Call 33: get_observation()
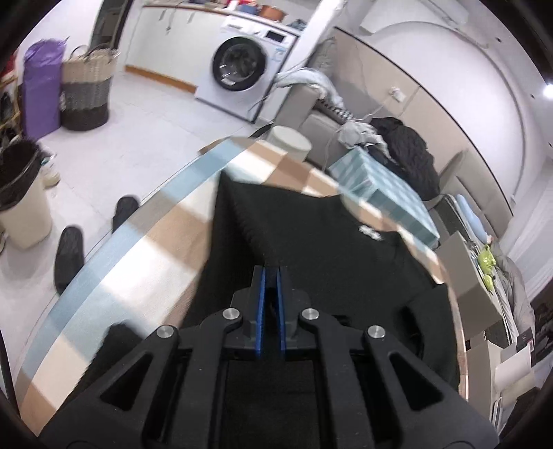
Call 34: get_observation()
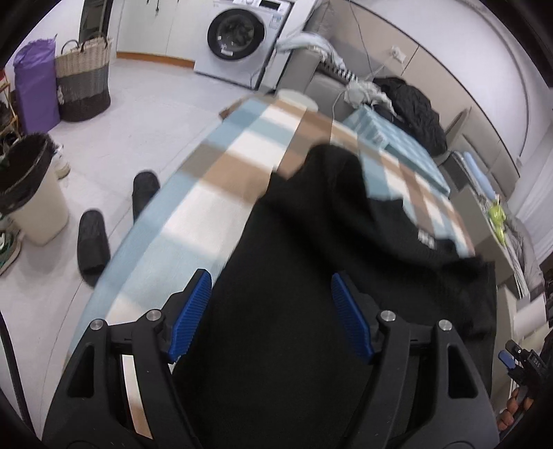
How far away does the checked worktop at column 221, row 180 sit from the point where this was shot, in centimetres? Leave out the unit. 23.0
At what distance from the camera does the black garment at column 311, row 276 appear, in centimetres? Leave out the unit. 18.4
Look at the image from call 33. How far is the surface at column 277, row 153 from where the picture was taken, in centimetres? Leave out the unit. 46.5
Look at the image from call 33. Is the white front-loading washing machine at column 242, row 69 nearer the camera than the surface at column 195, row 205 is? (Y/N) N.
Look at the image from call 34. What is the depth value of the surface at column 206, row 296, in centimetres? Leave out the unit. 10.4
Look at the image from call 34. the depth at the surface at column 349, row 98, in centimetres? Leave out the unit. 131.6
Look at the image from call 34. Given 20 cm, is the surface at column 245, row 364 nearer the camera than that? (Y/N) Y.
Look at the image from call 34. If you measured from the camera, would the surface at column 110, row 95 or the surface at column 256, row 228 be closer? surface at column 256, row 228
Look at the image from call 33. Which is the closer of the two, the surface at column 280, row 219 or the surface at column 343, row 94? surface at column 280, row 219
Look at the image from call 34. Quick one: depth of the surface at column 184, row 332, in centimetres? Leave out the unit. 7.0
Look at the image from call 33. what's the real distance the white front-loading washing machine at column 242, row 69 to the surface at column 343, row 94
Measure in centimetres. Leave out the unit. 110.5
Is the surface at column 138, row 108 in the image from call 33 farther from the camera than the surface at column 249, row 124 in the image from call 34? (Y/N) Y.
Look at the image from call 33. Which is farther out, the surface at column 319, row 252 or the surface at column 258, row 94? surface at column 258, row 94
